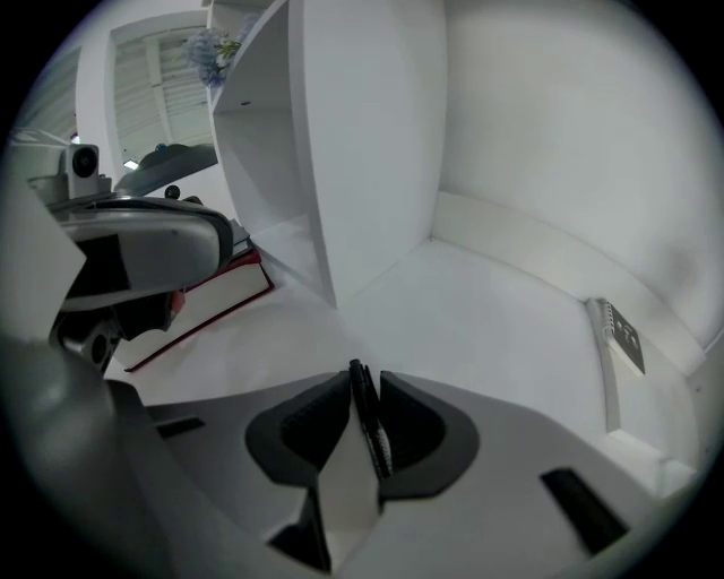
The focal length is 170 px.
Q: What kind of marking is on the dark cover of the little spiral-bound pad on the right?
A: Small light-coloured marks
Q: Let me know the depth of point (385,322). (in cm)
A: 15.3 cm
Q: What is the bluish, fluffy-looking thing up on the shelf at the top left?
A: It looks like a bunch of pale blue flowers with some green leaves.
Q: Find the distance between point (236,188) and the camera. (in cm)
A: 23.6 cm
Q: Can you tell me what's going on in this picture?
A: A fisheye view shows a robot gripper holding a slim black object over a white desk with shelving, books, a small notebook and another robot arm nearby.
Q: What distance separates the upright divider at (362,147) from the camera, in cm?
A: 10.1 cm
